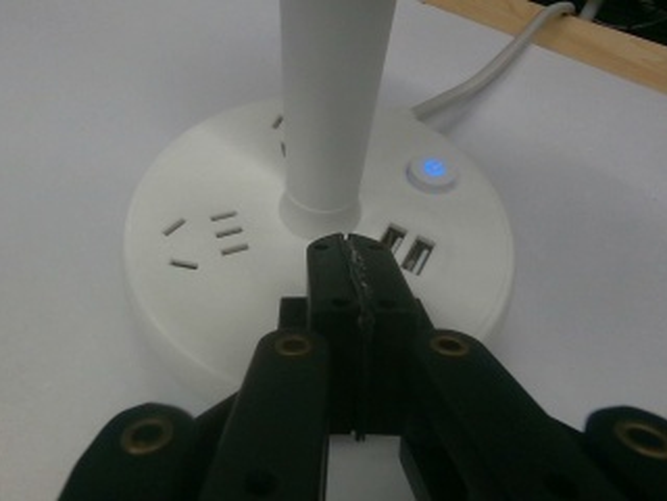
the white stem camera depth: 7.9 cm
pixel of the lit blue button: (x=430, y=170)
